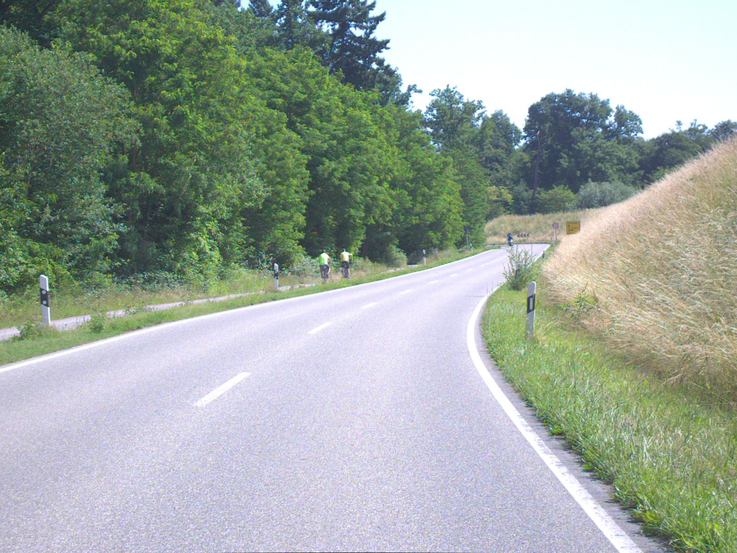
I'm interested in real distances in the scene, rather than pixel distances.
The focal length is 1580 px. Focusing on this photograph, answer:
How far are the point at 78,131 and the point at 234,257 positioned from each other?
19.6 m

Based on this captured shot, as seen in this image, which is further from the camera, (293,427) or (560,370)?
(560,370)

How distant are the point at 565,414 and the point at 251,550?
6.19 m

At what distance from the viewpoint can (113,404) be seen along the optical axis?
15.0m

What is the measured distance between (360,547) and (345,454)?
3.65 m

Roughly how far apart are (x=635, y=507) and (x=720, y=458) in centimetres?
149

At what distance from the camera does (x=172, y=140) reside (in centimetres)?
5531

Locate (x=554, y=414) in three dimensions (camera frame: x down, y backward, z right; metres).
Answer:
(1.23, -14.22, 1.67)

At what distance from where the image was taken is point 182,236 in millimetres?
59977

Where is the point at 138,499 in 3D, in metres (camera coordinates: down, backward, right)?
(1.34, -9.54, -1.39)

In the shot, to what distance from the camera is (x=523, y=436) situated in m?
13.1

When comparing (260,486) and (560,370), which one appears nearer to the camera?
(260,486)

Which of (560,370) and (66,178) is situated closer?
(560,370)

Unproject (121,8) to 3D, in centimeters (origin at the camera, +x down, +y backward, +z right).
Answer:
(-960, -5665, -890)

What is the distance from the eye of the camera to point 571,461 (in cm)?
1157

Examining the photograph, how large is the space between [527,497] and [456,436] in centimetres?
314

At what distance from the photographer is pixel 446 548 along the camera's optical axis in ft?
26.8

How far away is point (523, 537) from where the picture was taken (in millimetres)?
8487

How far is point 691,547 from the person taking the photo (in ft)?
25.8

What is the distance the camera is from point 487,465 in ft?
37.0

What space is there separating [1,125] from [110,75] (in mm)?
4766

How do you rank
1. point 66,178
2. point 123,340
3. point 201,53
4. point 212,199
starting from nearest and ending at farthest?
point 123,340 < point 66,178 < point 201,53 < point 212,199

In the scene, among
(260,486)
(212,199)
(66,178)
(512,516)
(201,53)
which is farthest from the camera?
(212,199)
